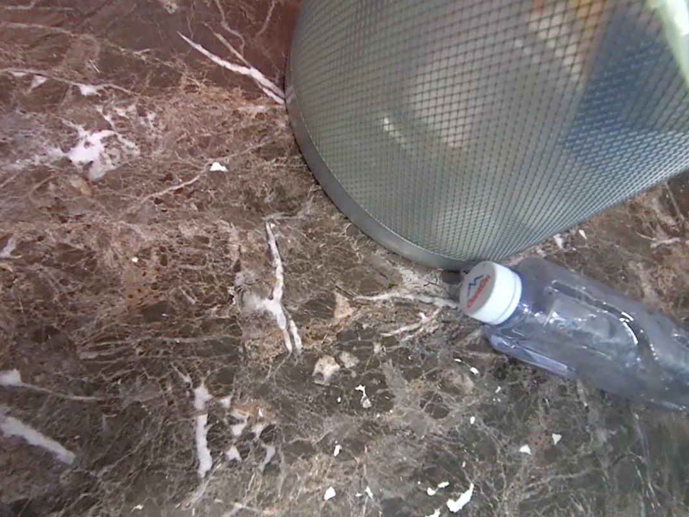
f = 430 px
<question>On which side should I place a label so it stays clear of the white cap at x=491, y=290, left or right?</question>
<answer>Left</answer>
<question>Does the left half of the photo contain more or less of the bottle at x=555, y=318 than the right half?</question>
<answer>Less</answer>
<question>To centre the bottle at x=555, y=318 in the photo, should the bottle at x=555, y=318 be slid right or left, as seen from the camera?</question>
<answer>Left</answer>
